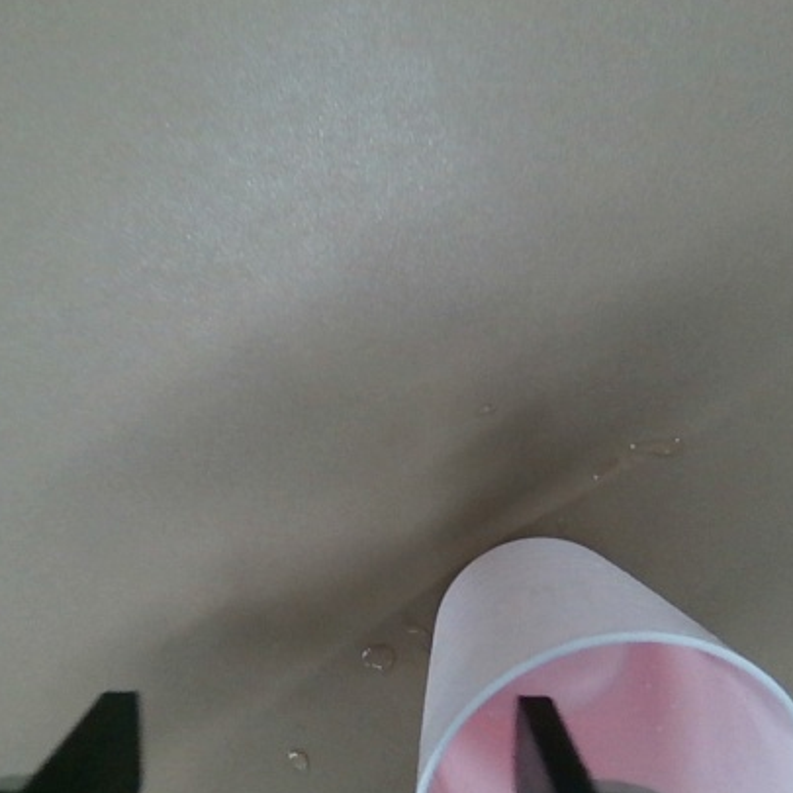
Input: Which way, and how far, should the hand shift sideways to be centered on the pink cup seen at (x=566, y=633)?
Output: 44mm right
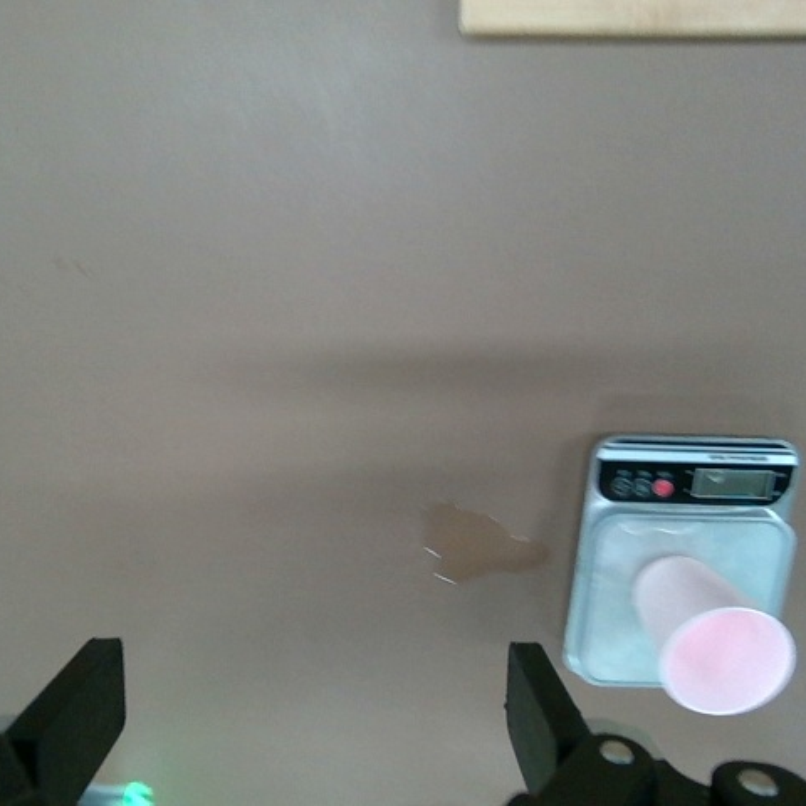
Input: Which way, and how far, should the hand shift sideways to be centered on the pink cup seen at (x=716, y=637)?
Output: 226mm right
